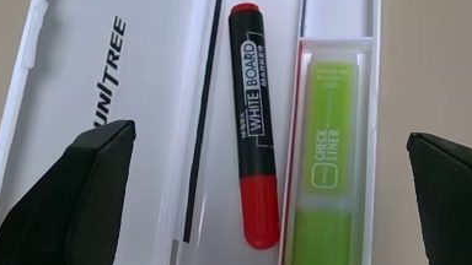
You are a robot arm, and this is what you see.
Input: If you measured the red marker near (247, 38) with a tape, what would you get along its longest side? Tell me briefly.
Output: 4.9 inches or so.
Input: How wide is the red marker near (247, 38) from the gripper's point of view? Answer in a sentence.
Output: That'd be about 0.6 inches.
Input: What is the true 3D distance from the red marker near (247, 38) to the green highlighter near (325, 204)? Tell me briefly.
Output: Looks like 3.6 inches.
